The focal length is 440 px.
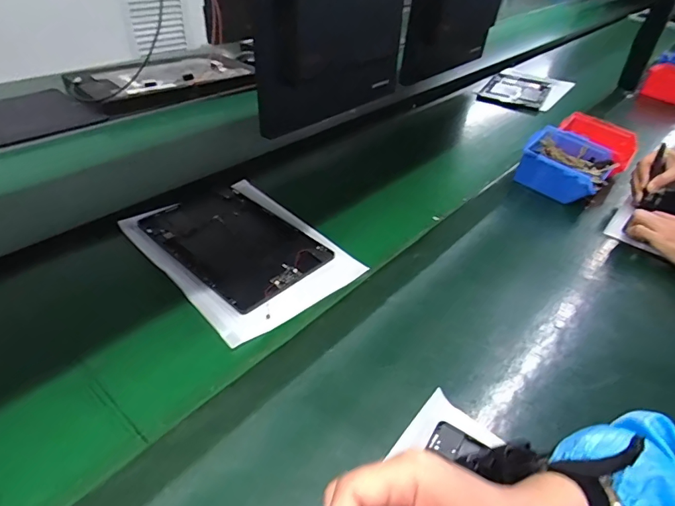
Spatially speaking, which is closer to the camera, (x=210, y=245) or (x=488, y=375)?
(x=488, y=375)

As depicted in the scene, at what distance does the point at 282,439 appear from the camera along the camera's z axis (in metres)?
0.396

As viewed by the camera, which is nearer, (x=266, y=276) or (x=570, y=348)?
(x=570, y=348)

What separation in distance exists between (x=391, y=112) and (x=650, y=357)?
71.0 cm

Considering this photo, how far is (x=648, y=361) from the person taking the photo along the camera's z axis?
19.05 inches

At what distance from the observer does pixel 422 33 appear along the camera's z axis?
3.462 ft

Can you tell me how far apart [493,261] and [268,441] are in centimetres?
38.0

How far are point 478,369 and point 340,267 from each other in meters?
0.214

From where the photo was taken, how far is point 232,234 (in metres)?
0.628

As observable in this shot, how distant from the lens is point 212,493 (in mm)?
350

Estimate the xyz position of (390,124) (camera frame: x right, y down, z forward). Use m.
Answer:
(0.122, -0.295, 1.021)

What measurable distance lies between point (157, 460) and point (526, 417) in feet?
1.108

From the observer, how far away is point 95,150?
0.891 meters

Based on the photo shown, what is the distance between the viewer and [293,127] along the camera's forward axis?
0.798 m

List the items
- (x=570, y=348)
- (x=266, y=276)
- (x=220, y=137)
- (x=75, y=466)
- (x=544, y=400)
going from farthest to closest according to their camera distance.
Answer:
(x=220, y=137) → (x=266, y=276) → (x=570, y=348) → (x=544, y=400) → (x=75, y=466)

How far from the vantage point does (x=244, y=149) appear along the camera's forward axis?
894 millimetres

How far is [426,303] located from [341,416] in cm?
18.4

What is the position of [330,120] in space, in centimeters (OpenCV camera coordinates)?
(-1.3, -25.2, 84.2)

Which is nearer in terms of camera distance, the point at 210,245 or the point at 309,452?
the point at 309,452

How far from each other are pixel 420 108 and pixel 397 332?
0.671 m

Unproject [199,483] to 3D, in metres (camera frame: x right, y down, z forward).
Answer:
(-0.111, 0.185, 0.355)

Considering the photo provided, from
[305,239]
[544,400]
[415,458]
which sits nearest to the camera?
[415,458]

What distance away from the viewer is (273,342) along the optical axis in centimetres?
48.2
